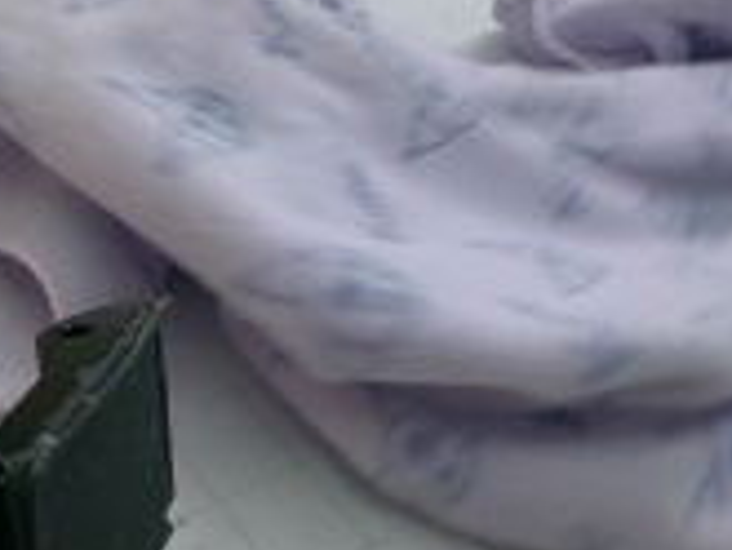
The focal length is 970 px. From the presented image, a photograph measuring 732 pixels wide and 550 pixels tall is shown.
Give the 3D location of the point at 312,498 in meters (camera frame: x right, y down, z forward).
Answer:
(-0.010, 0.044, 0.188)

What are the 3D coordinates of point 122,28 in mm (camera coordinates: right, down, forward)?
(-51, -51, 204)

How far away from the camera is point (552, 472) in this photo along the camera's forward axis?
0.184 m

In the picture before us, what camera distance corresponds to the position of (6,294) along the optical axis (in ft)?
0.716

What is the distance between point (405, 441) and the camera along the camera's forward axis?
0.618 feet

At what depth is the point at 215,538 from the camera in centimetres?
17.7

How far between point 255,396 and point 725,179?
0.405ft

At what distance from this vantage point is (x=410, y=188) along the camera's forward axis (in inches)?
8.48

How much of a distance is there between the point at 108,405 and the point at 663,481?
129mm

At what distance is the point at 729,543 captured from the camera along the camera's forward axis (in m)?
0.177

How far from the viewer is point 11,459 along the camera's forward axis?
70 millimetres

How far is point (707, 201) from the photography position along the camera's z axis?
0.755 ft

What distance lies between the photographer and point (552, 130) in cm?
22.8

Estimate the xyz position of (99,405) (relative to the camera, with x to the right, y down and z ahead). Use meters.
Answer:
(-0.022, 0.011, 0.081)

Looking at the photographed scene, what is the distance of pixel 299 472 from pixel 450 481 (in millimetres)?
31
